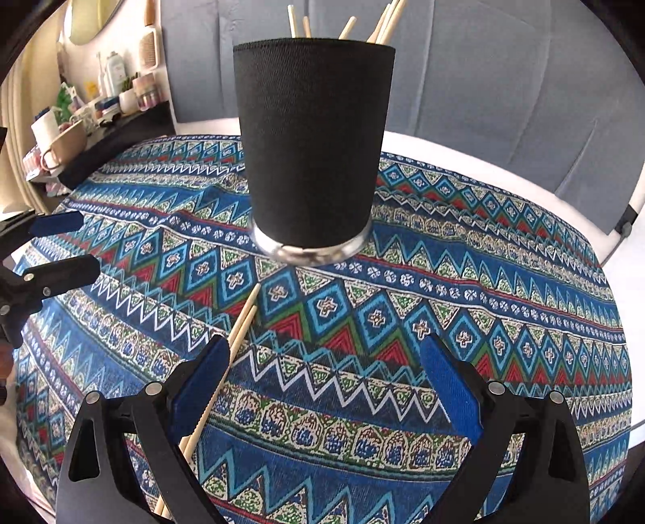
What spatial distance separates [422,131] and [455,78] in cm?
12.8

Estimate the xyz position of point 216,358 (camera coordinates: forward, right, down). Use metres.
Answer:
(0.093, -0.044, 0.038)

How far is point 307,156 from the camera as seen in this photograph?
13.9 cm

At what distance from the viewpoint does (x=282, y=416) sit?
0.13 meters

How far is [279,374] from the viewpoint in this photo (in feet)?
0.48

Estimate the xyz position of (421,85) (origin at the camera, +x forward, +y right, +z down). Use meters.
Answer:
(0.308, 0.167, -0.310)

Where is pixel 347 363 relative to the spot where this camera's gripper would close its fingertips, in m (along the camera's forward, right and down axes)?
(0.023, 0.015, 0.025)

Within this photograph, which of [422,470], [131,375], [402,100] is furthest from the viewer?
[402,100]

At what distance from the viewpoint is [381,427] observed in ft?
0.41

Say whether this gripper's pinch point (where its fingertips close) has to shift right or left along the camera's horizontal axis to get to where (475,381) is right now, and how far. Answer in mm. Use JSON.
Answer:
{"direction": "right", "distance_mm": 54}

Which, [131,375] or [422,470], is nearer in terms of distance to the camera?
[422,470]

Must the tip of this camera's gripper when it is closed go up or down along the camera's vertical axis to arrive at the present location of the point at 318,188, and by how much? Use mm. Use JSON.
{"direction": "up", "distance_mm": 89}

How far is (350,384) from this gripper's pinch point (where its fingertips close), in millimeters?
43

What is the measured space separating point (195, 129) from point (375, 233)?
1.846 ft

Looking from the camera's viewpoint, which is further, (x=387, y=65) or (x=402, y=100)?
(x=402, y=100)

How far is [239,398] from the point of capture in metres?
0.13

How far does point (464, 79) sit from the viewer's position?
269 mm

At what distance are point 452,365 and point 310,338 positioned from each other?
10.2 centimetres

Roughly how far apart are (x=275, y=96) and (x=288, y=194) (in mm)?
69

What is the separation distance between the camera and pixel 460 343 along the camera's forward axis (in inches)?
6.35

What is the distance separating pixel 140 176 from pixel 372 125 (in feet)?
1.24

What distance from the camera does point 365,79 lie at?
0.350ft

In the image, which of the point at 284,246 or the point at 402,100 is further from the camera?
the point at 402,100

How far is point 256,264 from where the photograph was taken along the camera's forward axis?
20.2cm

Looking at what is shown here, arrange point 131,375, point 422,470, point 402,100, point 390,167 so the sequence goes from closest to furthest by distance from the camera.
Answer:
point 422,470 < point 131,375 < point 390,167 < point 402,100

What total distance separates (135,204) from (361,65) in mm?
318

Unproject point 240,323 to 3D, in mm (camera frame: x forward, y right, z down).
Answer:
(163, -57, 38)
